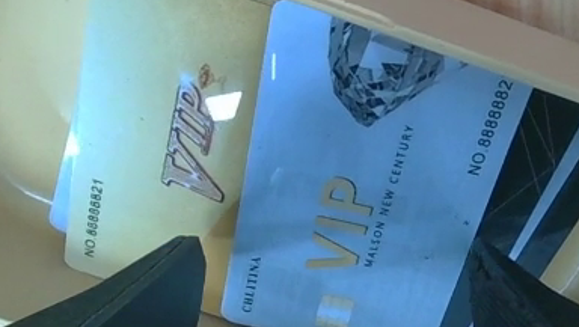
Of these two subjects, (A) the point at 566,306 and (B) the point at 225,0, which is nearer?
(A) the point at 566,306

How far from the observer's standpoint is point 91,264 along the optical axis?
175mm

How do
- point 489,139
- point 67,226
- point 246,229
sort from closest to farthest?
point 489,139
point 246,229
point 67,226

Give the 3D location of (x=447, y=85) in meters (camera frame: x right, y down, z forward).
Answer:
(0.032, -0.016, 0.129)

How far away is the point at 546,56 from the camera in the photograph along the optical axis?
0.119 metres

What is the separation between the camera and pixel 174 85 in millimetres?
145

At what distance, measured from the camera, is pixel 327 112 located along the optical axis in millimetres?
136

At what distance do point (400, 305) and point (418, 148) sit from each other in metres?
0.044

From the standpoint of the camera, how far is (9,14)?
0.163m

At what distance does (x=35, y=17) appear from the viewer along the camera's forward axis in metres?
0.163

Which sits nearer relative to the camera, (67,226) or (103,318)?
(103,318)

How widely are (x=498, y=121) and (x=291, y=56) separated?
45 mm

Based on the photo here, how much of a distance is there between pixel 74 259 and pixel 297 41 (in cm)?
8.8

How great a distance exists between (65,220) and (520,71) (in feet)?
0.397

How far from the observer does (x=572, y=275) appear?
0.173m

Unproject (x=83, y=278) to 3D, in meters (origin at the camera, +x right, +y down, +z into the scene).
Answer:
(-0.053, 0.030, 0.176)

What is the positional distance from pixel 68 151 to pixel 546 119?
0.110m

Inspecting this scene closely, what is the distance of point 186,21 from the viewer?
0.137m

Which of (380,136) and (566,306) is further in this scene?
(380,136)

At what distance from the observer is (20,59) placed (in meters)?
0.169

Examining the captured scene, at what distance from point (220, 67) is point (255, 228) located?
3.9cm

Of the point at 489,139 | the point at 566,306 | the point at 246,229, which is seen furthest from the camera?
the point at 246,229

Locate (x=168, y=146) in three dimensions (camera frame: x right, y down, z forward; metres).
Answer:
(-0.027, -0.004, 0.152)
